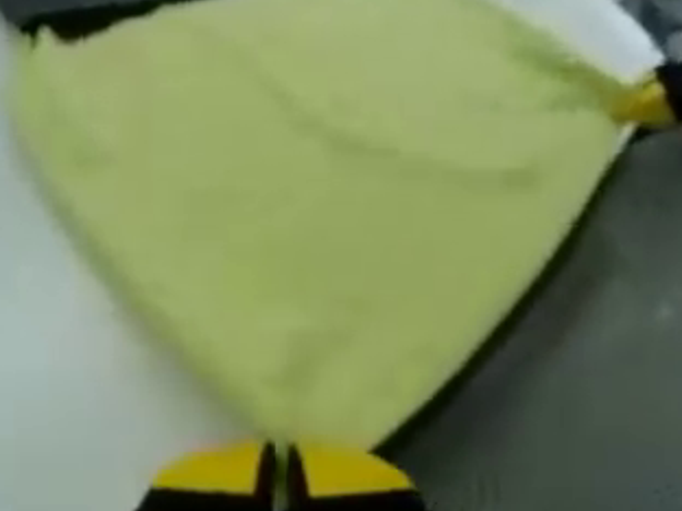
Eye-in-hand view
Input: the depth at the spot at column 412, row 337?
A) 11.8 centimeters
B) 25.5 centimeters
C) 17.3 centimeters
Output: C) 17.3 centimeters
Input: the depth at the yellow garment at column 313, row 206?
A) 18.5 centimeters
B) 10.2 centimeters
C) 5.7 centimeters
D) 33.3 centimeters
Output: A) 18.5 centimeters
Input: the depth at the spot at column 495, row 121?
A) 26.3 centimeters
B) 185.6 centimeters
C) 96.8 centimeters
D) 50.4 centimeters
Output: A) 26.3 centimeters
Input: the depth at the spot at column 149, row 304?
A) 30.9 centimeters
B) 14.9 centimeters
Output: B) 14.9 centimeters
Input: the depth at the spot at column 484, row 151?
A) 41.7 centimeters
B) 8.2 centimeters
C) 24.2 centimeters
D) 14.0 centimeters
Output: C) 24.2 centimeters
Input: the depth at the spot at column 447, row 153?
A) 56.4 centimeters
B) 22.9 centimeters
C) 88.5 centimeters
D) 36.0 centimeters
Output: B) 22.9 centimeters
Input: Is it the case that the spot at column 534, row 188 is closer to the camera than the spot at column 125, row 256?
A) No
B) Yes
Output: A) No
